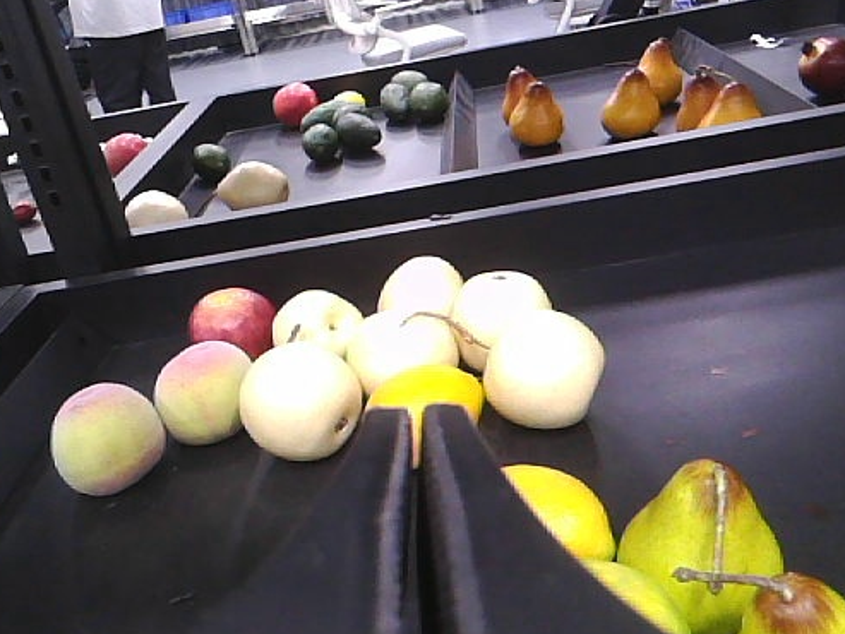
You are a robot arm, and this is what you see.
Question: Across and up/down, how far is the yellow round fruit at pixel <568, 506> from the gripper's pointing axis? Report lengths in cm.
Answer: right by 8.4 cm, then down by 20.6 cm

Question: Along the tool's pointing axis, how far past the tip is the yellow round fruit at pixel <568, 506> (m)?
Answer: 0.261 m

